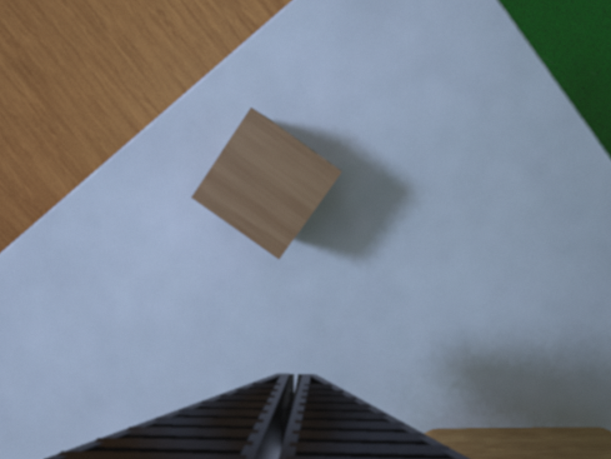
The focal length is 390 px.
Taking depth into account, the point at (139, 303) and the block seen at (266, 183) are 104 millimeters apart.
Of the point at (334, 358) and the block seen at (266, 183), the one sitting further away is the point at (334, 358).
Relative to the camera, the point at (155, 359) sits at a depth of 206 millimeters.
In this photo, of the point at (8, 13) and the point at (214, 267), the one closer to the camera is the point at (214, 267).
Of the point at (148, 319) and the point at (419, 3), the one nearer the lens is the point at (419, 3).
